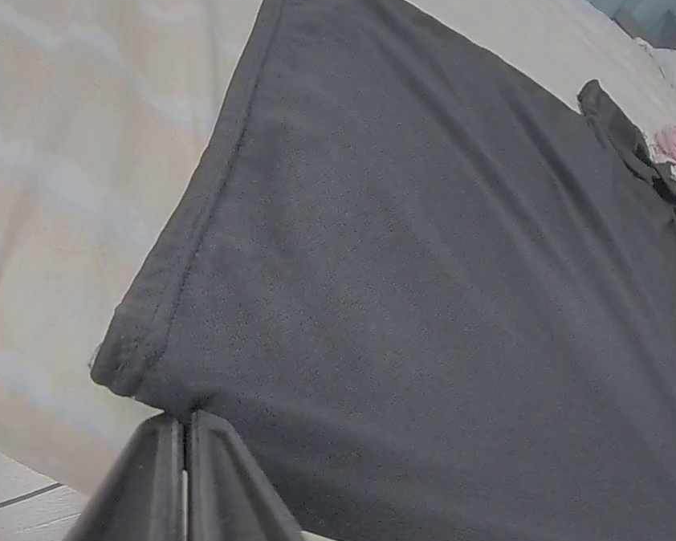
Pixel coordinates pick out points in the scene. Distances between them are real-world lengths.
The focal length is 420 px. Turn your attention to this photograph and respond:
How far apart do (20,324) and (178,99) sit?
13.7 centimetres

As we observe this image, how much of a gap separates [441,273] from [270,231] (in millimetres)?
85

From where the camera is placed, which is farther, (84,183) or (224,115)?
(224,115)

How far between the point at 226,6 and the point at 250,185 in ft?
0.56

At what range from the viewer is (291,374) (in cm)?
14.3

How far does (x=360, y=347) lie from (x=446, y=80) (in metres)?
0.22

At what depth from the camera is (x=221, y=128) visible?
7.49 inches

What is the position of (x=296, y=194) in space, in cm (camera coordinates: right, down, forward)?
(-1.7, -3.3, 18.2)

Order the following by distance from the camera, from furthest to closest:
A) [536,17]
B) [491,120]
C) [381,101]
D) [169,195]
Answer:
[536,17]
[491,120]
[381,101]
[169,195]

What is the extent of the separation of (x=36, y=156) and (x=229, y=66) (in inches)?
5.02

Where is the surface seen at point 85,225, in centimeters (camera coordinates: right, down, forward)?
(-9.7, -1.6, 14.2)

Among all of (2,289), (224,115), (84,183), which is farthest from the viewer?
(224,115)

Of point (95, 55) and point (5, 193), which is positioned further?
point (95, 55)

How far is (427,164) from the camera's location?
239 mm

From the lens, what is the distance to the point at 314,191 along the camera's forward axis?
0.19 meters

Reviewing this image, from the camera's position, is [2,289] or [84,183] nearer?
[2,289]

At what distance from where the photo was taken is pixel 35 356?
0.403 feet

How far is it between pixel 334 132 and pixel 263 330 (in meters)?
0.12

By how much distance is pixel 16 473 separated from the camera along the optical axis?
0.39 m

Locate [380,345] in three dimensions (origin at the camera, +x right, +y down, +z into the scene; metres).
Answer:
(0.017, 0.029, 0.167)

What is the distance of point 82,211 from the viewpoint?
0.469ft

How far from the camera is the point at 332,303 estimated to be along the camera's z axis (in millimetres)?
167

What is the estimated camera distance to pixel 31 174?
0.14 m
